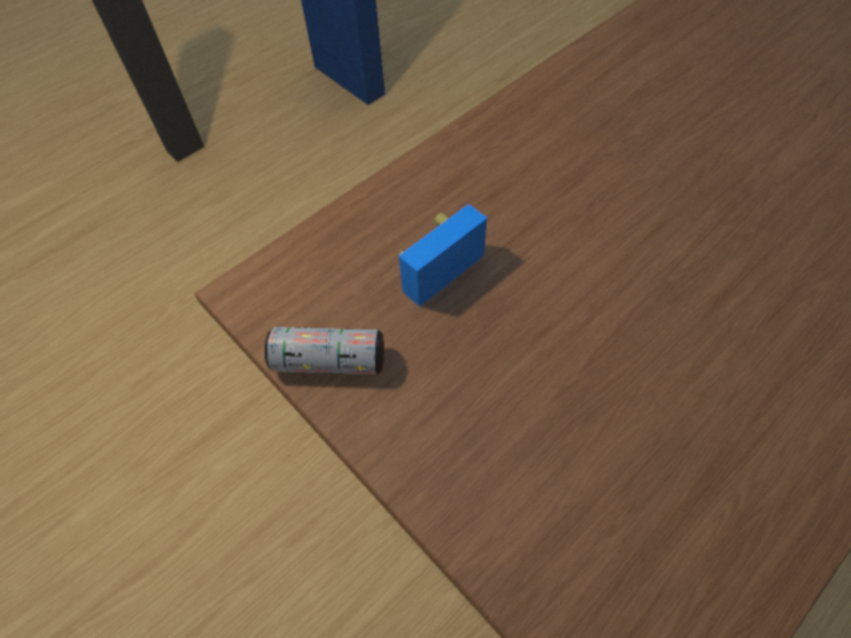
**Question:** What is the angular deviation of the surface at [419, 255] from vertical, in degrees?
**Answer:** 90

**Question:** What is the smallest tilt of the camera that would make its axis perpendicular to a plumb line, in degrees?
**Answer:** 57

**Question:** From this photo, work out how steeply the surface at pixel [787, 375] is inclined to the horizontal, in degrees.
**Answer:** 0

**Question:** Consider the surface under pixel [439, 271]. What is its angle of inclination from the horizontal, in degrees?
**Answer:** 90

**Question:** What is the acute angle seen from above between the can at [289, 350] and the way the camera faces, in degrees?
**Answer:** 85

